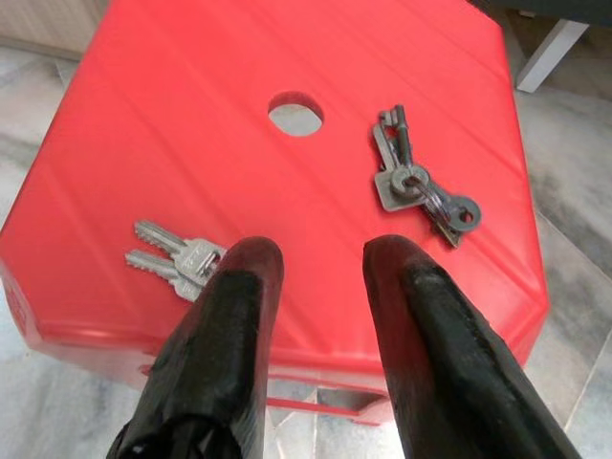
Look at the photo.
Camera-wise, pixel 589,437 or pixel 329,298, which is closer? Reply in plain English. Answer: Closer: pixel 329,298
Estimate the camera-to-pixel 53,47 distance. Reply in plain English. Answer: Maybe 0.72 meters.
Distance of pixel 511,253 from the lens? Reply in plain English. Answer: It's about 0.19 meters away.
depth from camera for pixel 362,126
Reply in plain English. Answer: It's about 0.22 meters away.
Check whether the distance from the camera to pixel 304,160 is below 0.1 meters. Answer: nope
